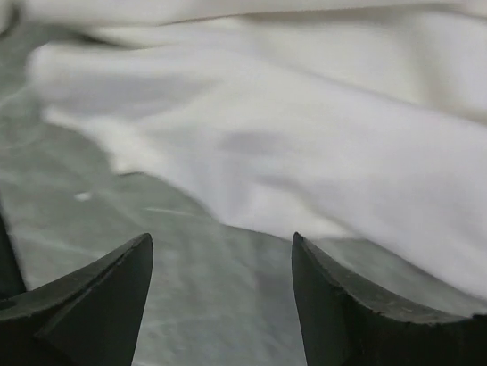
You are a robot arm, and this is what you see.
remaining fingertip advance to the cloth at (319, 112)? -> 11.8 centimeters.
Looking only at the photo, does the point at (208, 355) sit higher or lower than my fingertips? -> Lower.
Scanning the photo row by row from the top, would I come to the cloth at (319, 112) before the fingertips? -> Yes.
